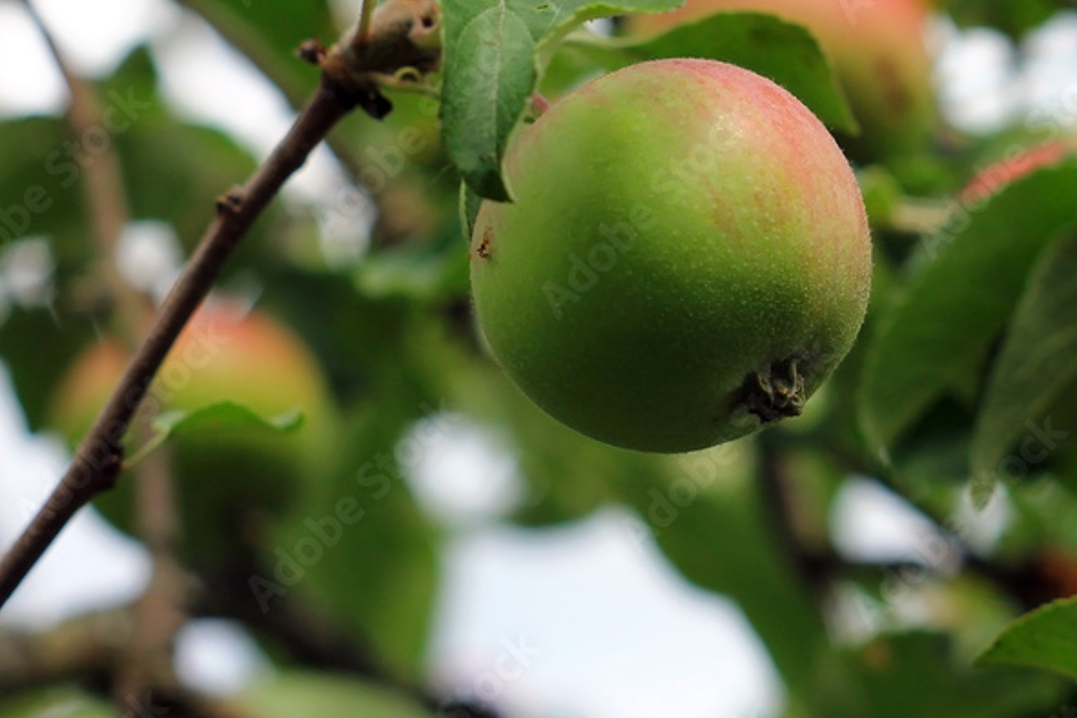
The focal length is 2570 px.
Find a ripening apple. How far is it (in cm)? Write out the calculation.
Pixel: (671, 256)
Edge pixels: (507, 372), (835, 146)
Span in the image = √((835 − 507)² + (372 − 146)²) = 398 px
Physical span ≈ 5.4 cm
Depth = focal length × physical span / span in the image = 2570 × 5.4 / 398 = 34.9 cm
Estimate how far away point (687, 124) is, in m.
0.35
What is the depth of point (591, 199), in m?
0.34
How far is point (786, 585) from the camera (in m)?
0.61
